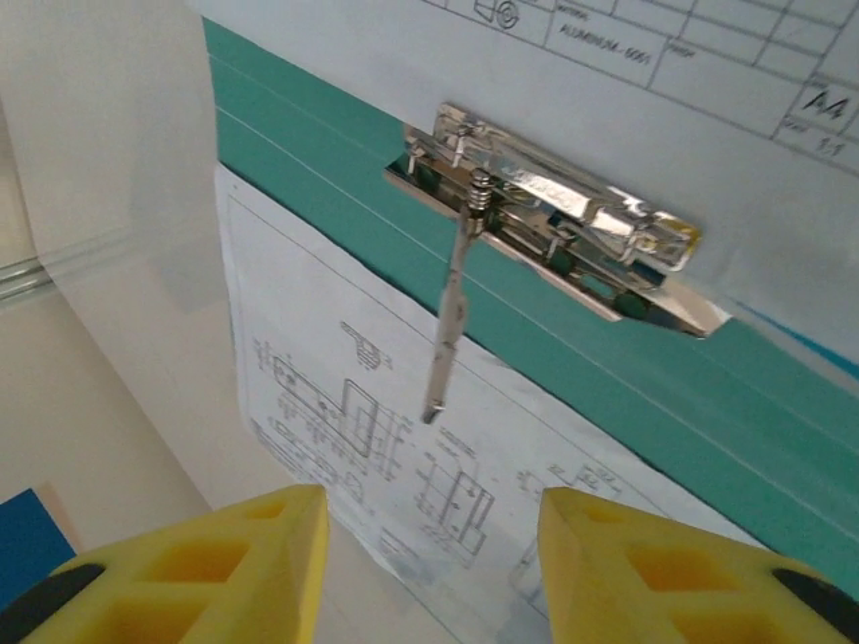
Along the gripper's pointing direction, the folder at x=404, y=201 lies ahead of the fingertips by 10 cm.
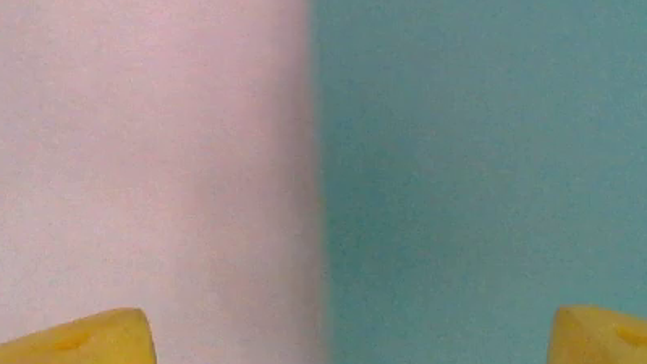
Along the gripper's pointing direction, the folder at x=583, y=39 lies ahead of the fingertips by 7 cm.
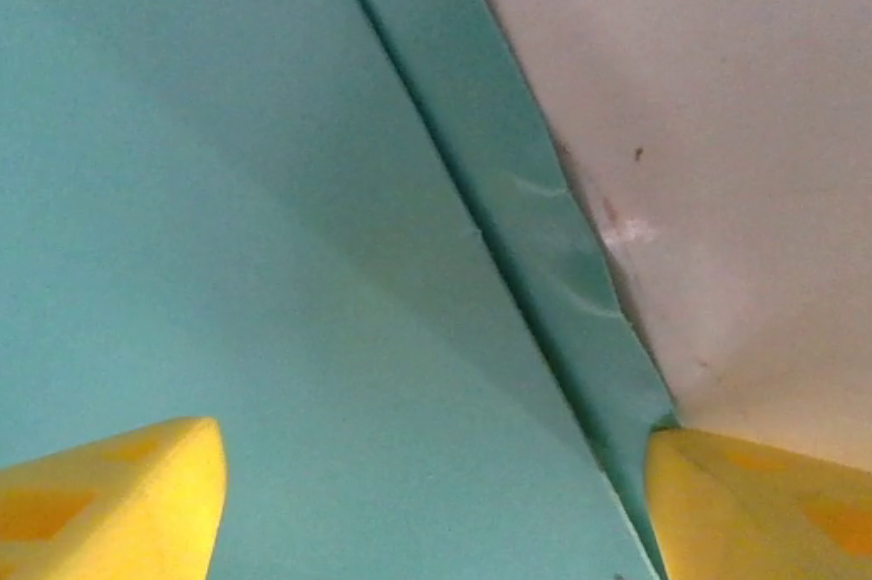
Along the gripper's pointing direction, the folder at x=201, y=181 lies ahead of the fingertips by 2 cm.
